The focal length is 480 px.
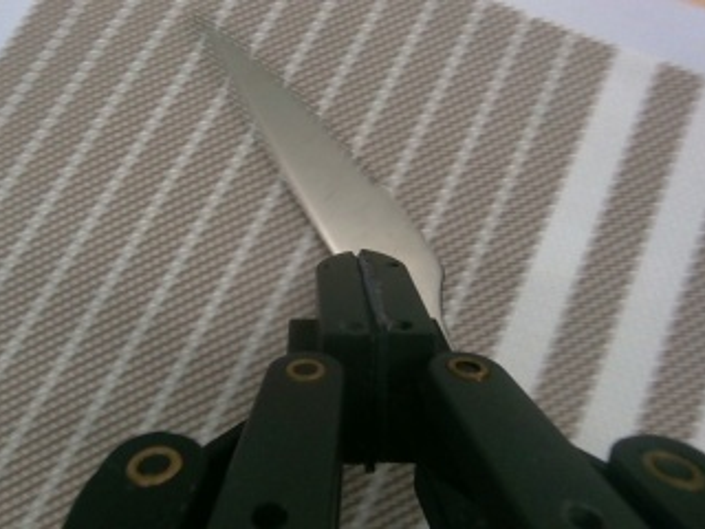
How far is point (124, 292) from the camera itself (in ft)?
0.36

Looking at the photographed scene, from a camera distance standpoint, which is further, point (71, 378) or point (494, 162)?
point (494, 162)

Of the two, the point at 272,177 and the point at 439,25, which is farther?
the point at 439,25

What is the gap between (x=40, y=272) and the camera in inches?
4.27

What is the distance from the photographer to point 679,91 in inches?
5.31

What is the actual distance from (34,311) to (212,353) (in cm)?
4.4

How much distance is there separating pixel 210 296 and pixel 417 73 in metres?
0.08

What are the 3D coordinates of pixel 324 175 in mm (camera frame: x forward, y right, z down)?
(107, -6, -20)

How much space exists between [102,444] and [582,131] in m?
0.14

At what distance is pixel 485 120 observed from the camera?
128mm

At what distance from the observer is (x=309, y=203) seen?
0.330 ft

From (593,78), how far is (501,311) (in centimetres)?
7.0

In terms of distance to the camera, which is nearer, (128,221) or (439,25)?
(128,221)

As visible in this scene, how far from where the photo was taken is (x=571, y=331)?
116mm

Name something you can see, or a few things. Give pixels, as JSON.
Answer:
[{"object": "knife", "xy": [331, 184]}]

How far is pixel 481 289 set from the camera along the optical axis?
11.7 cm

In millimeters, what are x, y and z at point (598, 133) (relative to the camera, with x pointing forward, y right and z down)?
(130, 63, -34)

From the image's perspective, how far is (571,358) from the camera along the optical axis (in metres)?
0.12
